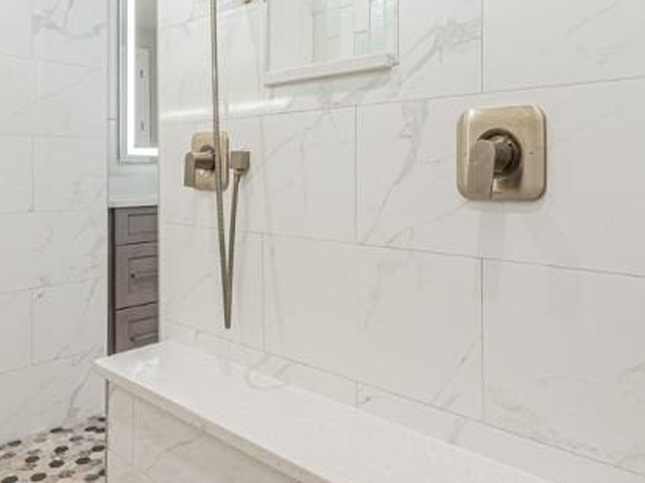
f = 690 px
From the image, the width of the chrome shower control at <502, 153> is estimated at 6 in.
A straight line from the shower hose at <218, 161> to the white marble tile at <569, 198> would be 29 in long.
